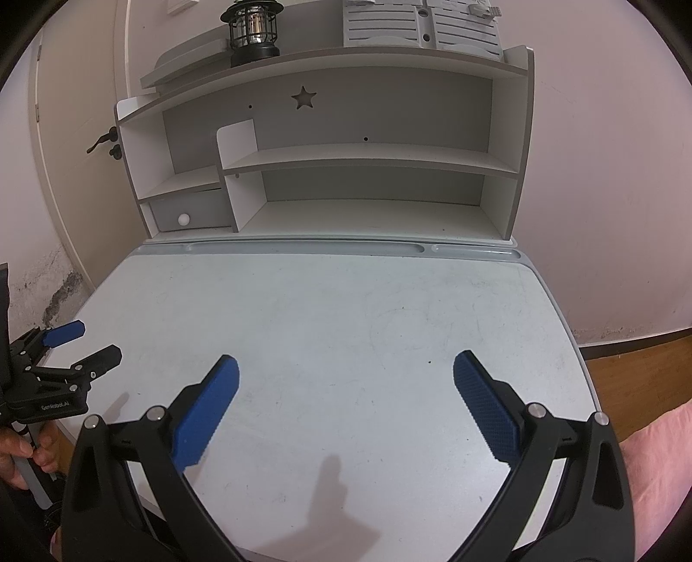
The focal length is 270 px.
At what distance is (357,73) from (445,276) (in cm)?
39.5

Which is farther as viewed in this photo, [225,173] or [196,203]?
[196,203]

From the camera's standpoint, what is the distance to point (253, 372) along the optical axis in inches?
9.26

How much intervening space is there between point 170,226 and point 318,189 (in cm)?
34.4

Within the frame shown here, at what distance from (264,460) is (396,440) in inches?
4.18

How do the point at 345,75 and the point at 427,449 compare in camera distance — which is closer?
the point at 427,449

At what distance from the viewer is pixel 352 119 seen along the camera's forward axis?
1.434ft

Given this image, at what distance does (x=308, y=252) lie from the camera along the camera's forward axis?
0.389 meters

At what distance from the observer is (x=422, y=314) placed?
11.11 inches

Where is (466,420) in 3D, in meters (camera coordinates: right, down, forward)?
(0.099, 0.114, 0.184)

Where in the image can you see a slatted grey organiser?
[419, 26]

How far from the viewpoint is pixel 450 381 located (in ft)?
0.710

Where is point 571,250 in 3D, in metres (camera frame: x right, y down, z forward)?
(0.626, -0.091, 0.546)

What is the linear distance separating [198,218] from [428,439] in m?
0.528

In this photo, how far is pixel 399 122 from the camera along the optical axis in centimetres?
42.8

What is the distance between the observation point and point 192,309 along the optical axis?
306mm

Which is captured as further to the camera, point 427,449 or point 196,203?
point 196,203

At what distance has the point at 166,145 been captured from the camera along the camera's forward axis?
475 millimetres
